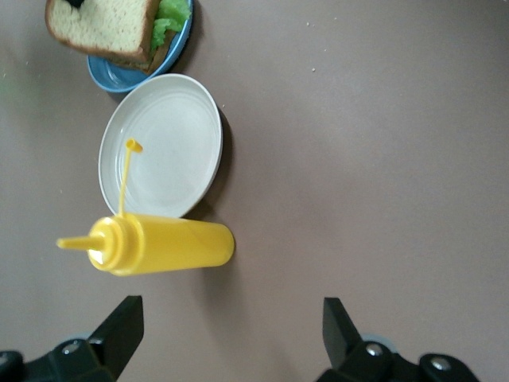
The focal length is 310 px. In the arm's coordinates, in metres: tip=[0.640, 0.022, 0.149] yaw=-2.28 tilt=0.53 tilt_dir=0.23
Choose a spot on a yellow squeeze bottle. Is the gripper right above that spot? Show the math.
Yellow squeeze bottle: at (126, 243)
Going straight down, the gripper lands at: (310, 278)
Error right in the image ~ -0.094 m
Error up in the image ~ 0.034 m
Image right, in the arm's axes = (cos(yaw), sin(yaw)) = (cos(-2.28), sin(-2.28)) = (-0.651, -0.759)
Image up, in the arm's axes = (-sin(yaw), cos(yaw)) = (0.759, -0.651)
Move = error right * image right + error up * image up = -0.094 * (-0.651, -0.759) + 0.034 * (0.759, -0.651) = (0.087, 0.049) m
New position = tip + move = (0.640, 0.022) + (0.087, 0.049) = (0.727, 0.071) m
Distance to move = sqrt(0.087**2 + 0.049**2) = 0.100 m
Lined up (within 0.02 m)? 0.100 >= 0.02, so no
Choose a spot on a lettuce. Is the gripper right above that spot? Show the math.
Lettuce: at (173, 12)
Going straight down, the gripper lands at: (310, 278)
Error right in the image ~ -0.163 m
Error up in the image ~ 0.339 m
Image right, in the arm's axes = (cos(yaw), sin(yaw)) = (cos(-2.28), sin(-2.28)) = (-0.651, -0.759)
Image up, in the arm's axes = (-sin(yaw), cos(yaw)) = (0.759, -0.651)
Move = error right * image right + error up * image up = -0.163 * (-0.651, -0.759) + 0.339 * (0.759, -0.651) = (0.363, -0.097) m
New position = tip + move = (0.640, 0.022) + (0.363, -0.097) = (1.003, -0.075) m
Distance to move = sqrt(0.363**2 + (-0.097)**2) = 0.376 m
Lined up (within 0.02 m)? 0.376 >= 0.02, so no
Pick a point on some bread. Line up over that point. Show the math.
Bread: at (112, 29)
Going straight down, the gripper lands at: (310, 278)
Error right in the image ~ -0.244 m
Error up in the image ~ 0.323 m
Image right, in the arm's axes = (cos(yaw), sin(yaw)) = (cos(-2.28), sin(-2.28)) = (-0.651, -0.759)
Image up, in the arm's axes = (-sin(yaw), cos(yaw)) = (0.759, -0.651)
Move = error right * image right + error up * image up = -0.244 * (-0.651, -0.759) + 0.323 * (0.759, -0.651) = (0.404, -0.025) m
New position = tip + move = (0.640, 0.022) + (0.404, -0.025) = (1.044, -0.003) m
Distance to move = sqrt(0.404**2 + (-0.025)**2) = 0.405 m
Lined up to begin with (within 0.02 m)? 0.405 >= 0.02, so no
